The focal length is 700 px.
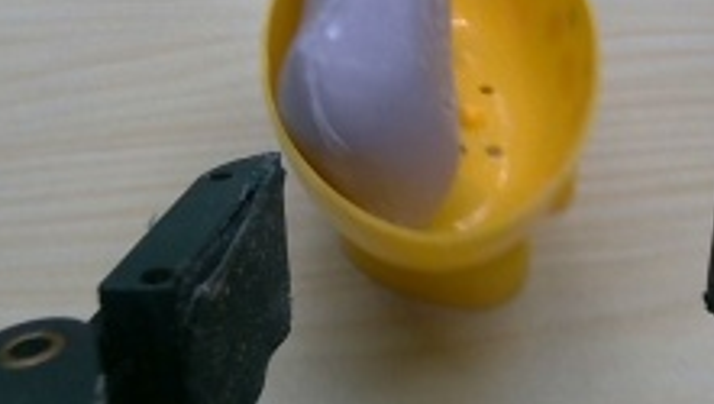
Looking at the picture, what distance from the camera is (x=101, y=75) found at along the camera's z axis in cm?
23.2

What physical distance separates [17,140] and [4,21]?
0.214 feet

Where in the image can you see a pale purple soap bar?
[369, 53]

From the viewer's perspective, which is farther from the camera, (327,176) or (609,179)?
(609,179)

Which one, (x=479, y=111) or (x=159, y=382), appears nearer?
(x=159, y=382)

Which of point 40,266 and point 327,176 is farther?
point 40,266

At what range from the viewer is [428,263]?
144 millimetres

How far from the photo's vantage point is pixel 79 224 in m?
0.190

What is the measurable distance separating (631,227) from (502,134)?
4.7cm

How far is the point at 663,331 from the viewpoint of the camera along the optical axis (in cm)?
16.5

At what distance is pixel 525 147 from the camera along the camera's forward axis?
0.556 feet

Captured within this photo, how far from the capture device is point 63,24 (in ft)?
0.824

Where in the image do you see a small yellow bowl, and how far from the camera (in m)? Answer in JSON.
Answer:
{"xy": [521, 66], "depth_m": 0.182}

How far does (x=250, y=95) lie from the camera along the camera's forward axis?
8.84 inches

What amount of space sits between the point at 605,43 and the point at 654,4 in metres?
0.035

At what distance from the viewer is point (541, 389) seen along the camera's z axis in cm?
15.7

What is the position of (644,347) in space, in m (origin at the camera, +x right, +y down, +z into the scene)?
(0.069, 0.035, 0.163)

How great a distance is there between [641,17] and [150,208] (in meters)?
0.183

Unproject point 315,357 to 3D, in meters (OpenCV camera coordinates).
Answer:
(-0.009, 0.035, 0.164)
